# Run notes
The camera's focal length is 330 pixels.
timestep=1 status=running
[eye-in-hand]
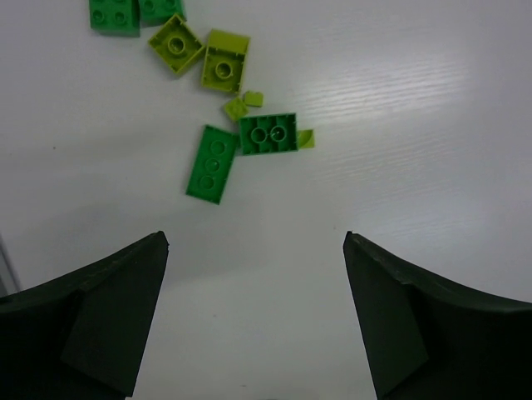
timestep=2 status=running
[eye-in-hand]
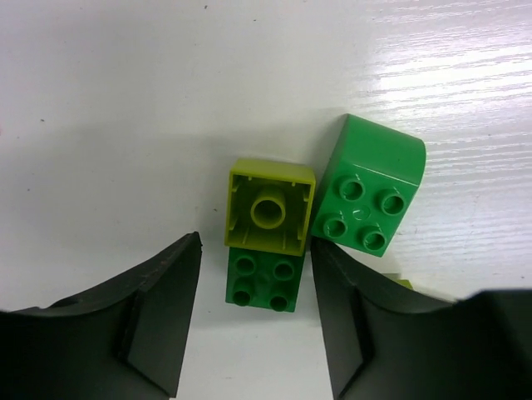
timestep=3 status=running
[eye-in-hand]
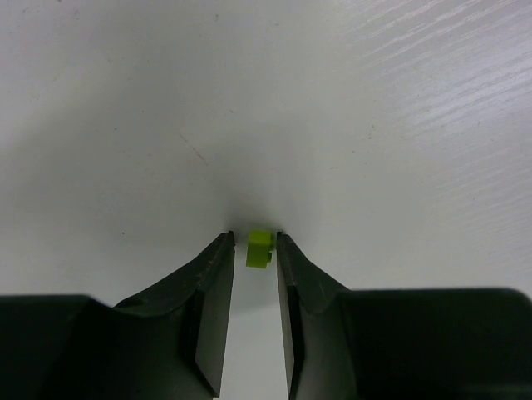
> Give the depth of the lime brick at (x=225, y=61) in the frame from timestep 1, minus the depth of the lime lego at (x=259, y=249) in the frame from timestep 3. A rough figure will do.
11cm
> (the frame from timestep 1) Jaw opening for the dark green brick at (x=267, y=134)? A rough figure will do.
Approximately 3cm
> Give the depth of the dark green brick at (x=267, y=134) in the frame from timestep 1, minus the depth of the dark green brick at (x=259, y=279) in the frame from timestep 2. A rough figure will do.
13cm
